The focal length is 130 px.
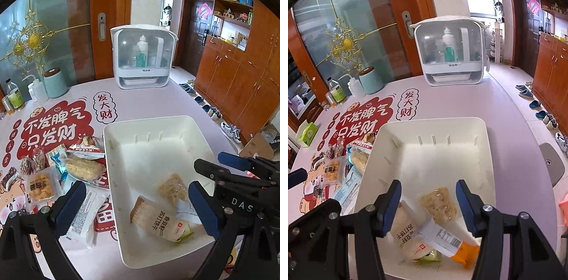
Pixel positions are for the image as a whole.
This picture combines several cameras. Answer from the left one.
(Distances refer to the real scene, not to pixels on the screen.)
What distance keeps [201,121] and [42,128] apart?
2.018 feet

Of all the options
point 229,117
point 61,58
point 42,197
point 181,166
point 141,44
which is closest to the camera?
point 42,197

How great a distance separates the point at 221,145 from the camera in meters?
0.406

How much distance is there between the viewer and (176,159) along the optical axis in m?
0.358

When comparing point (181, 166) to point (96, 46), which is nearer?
point (181, 166)

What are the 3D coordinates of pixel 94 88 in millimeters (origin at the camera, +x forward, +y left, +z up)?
(575, 217, 251)

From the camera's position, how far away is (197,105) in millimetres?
536

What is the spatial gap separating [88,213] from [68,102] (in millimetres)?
472

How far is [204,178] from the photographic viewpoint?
1.010ft

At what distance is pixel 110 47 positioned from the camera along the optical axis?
52.8 centimetres

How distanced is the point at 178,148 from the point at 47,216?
0.371m

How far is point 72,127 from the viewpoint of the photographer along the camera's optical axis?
16.28 inches

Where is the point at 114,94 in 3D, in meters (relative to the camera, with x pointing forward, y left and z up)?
(0.541, 0.108, 0.196)

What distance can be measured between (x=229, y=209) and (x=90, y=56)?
74.7 cm

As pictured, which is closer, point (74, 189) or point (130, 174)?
point (74, 189)

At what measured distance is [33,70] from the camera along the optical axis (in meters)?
0.453

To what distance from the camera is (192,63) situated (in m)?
2.432
